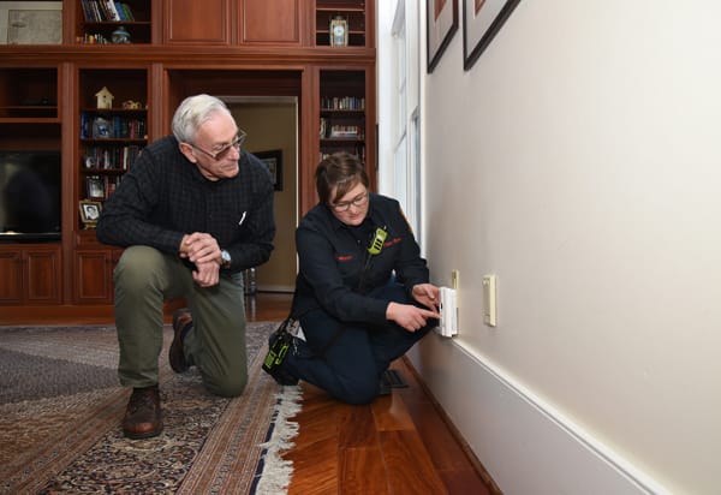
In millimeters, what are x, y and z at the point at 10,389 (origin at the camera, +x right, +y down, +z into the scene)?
(-1240, 504, 1946)

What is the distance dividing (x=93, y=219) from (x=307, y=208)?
1.81 metres

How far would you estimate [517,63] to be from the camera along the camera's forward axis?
3.32 ft

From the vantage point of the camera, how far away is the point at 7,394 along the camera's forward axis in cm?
187

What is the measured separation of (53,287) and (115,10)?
7.94ft

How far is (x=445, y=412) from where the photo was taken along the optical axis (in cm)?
157

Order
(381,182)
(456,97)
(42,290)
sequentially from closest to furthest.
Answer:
(456,97) → (381,182) → (42,290)

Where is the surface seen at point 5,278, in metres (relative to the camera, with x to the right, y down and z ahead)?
(-2.94, 0.25, 4.56)

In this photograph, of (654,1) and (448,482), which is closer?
(654,1)

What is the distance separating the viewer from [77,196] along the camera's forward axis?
15.1 ft

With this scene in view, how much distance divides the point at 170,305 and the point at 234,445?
3.50 m

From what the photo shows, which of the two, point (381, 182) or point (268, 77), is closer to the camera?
point (381, 182)

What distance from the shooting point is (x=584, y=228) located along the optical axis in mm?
757

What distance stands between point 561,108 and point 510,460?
0.63 metres

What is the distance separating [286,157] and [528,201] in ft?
20.1

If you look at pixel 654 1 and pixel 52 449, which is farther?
pixel 52 449

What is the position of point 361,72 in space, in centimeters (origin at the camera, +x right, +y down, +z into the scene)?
(1, -157, 495)

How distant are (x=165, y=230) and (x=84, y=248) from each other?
3.37 metres

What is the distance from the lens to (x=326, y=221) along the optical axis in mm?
1743

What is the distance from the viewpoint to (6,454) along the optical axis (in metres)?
1.28

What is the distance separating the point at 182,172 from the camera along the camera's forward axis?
5.53ft

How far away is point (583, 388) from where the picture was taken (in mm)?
764

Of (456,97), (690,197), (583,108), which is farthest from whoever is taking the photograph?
(456,97)
